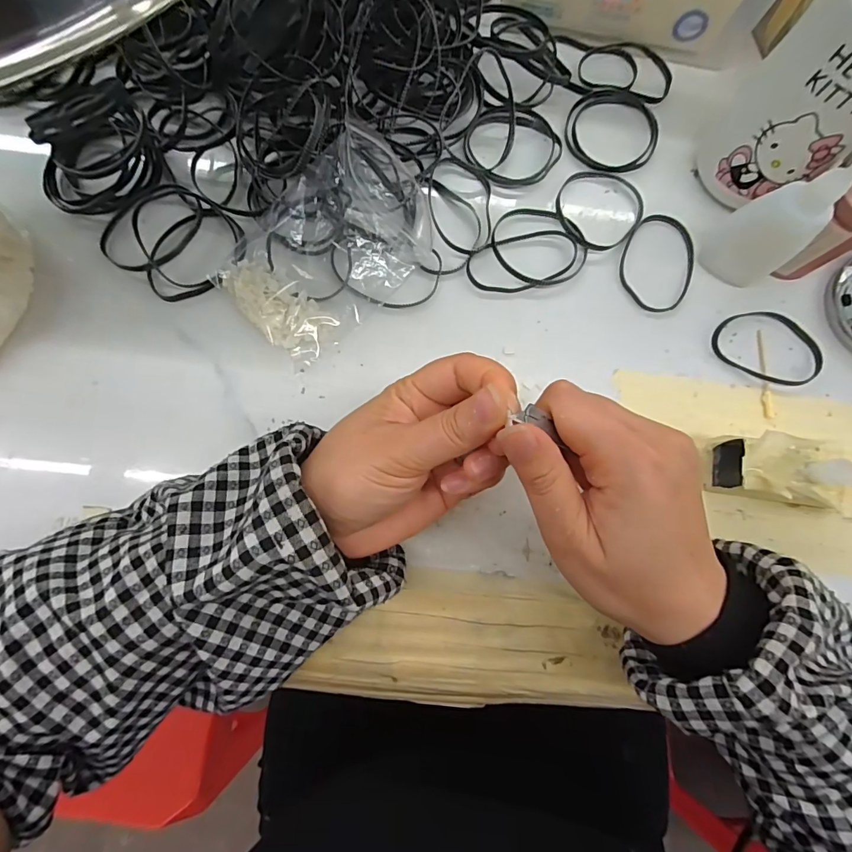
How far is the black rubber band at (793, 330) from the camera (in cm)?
29.0
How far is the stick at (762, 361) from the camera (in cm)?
28.7
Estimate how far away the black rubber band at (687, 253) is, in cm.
29.6
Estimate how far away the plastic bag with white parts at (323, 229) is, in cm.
27.7
